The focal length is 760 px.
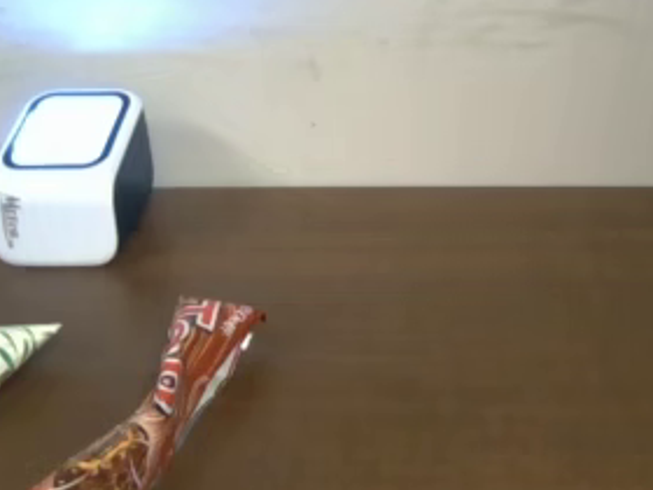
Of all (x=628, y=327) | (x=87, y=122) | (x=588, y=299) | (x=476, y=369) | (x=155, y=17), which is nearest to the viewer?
(x=476, y=369)

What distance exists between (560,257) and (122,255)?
31.3 cm

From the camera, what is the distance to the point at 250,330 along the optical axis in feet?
1.379

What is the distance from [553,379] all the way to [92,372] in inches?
10.05

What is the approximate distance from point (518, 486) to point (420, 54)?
365mm

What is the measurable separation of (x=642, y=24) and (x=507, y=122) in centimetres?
12.5

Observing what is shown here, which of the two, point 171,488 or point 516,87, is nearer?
point 171,488

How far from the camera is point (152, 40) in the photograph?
611 mm

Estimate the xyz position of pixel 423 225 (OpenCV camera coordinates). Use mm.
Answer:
(75, -15, 579)

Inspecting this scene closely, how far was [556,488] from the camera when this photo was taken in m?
0.330

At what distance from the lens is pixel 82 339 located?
1.521 ft

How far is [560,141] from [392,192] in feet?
0.473

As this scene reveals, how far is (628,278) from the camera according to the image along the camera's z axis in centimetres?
49.0

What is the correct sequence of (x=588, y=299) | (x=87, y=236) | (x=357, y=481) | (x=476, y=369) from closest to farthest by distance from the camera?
(x=357, y=481)
(x=476, y=369)
(x=588, y=299)
(x=87, y=236)

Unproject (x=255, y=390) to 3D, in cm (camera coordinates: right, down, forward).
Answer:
(-3.7, 7.9, 40.9)

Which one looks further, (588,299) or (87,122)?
(87,122)

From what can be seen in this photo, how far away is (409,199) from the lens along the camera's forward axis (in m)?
0.621

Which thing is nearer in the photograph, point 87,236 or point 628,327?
point 628,327

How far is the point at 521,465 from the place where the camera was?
0.345 m

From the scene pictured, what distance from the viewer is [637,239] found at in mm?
541

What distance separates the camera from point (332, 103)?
0.617m

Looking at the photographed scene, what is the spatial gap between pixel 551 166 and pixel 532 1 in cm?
13.5

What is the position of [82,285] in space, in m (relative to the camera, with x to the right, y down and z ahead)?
(-0.161, 0.028, 0.520)
